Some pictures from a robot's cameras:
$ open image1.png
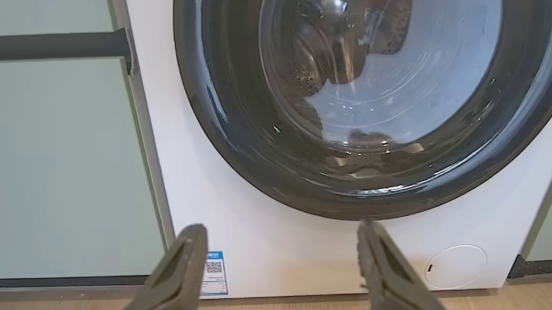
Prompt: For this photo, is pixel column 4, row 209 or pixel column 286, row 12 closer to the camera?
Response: pixel column 286, row 12

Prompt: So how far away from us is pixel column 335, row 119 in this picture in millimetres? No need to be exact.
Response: 538 millimeters

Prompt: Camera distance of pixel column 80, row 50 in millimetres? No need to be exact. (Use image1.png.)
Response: 485 millimeters

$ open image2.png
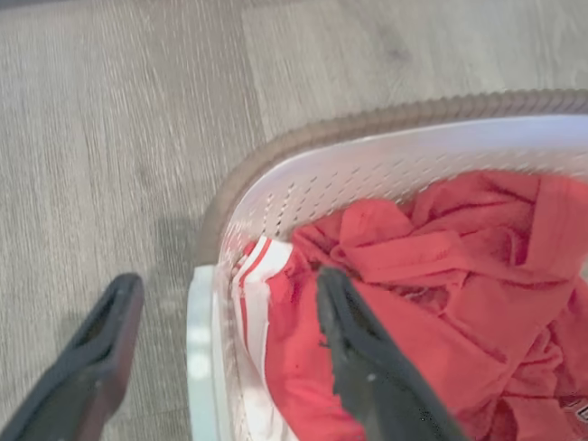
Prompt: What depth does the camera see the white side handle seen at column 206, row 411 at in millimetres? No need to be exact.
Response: 156 millimeters

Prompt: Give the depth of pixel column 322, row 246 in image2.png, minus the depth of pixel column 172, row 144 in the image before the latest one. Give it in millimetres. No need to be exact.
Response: -243 millimeters

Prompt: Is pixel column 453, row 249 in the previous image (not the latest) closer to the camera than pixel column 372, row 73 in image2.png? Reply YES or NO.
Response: NO

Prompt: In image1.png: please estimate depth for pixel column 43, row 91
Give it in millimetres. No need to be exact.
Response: 510 millimeters

